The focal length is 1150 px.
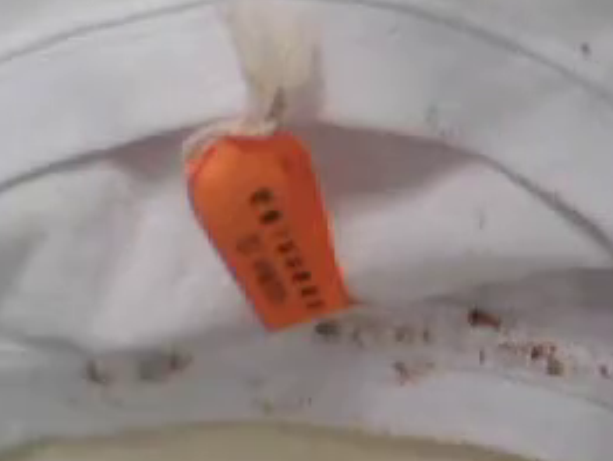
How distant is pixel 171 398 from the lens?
22.4 centimetres

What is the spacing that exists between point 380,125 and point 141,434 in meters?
0.08

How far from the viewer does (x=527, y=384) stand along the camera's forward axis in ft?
0.70

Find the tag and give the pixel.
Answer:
(265, 221)

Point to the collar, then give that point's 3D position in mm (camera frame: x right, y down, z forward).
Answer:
(342, 76), at (6, -26, 192)

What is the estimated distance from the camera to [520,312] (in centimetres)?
20.9

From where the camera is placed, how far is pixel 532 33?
187 mm

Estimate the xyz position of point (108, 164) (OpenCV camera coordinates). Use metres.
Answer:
(-0.035, -0.012, 0.205)

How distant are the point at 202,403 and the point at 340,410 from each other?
2.7 centimetres

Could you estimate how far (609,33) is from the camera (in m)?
0.19

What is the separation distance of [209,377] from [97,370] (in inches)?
0.87

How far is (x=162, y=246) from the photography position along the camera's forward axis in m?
0.21

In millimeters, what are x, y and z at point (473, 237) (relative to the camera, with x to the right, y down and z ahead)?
(29, 1, 199)

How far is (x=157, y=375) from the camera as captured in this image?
0.731ft

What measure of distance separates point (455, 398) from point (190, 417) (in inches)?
2.02

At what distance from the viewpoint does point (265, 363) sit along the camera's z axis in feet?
0.72
